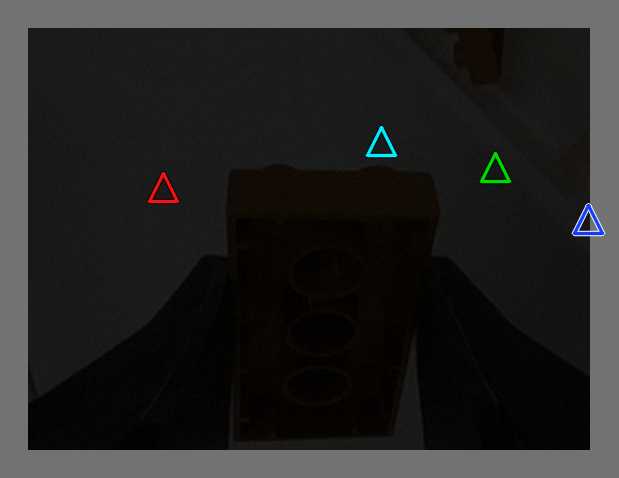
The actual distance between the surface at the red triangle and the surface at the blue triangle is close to 228 millimetres.
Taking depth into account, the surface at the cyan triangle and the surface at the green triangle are 53 millimetres apart.
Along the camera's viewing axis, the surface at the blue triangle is 254 millimetres out.
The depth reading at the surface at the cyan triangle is 354 millimetres.
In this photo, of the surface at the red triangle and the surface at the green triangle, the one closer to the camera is the surface at the green triangle.
